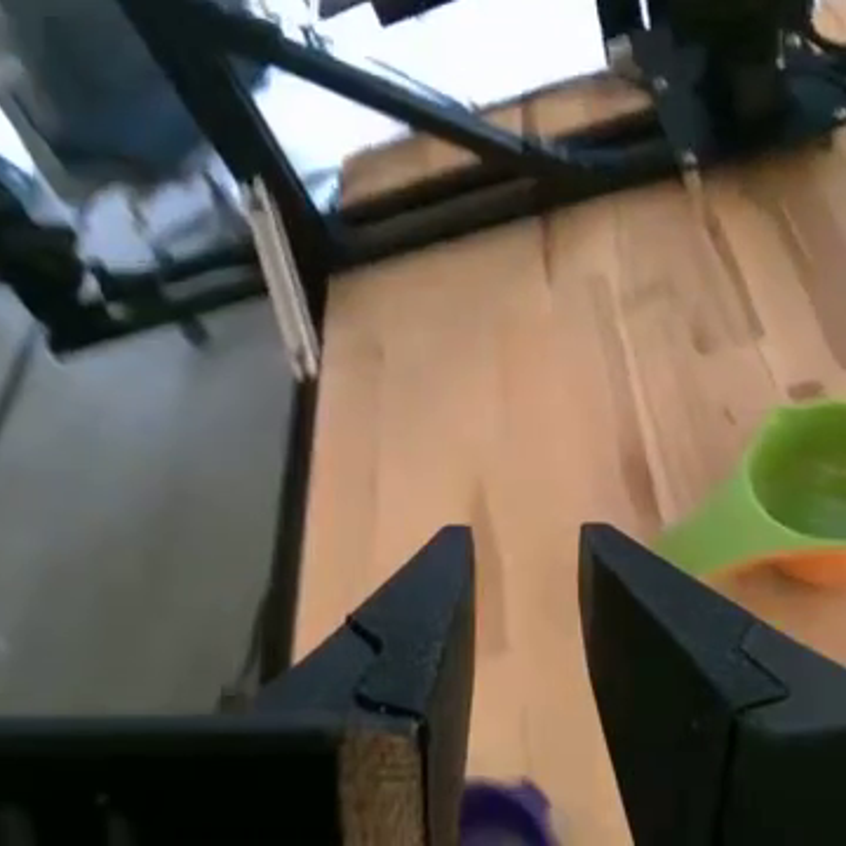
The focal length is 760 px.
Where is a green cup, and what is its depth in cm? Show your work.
Position in the image: (818, 508)
Endpoints: (792, 575), (802, 404)
Span in the image = sqrt((802 - 792)^2 + (575 - 404)^2) = 171 px
Physical span: about 8.4 cm
Distance from the camera = focal length * physical span / span in the image = 760 * 8.4 / 171 = 37.3 cm
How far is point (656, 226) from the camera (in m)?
0.569
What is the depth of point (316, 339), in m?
0.619
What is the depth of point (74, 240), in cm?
67.0
